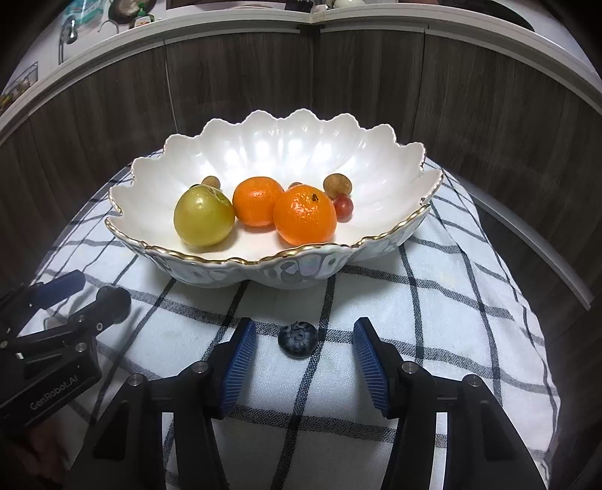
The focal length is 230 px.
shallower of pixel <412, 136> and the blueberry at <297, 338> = blueberry at <297, 338>
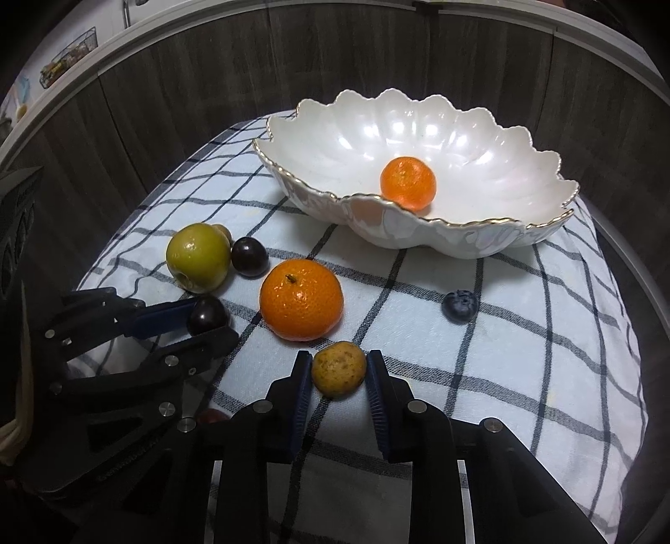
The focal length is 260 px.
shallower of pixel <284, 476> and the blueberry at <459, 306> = pixel <284, 476>
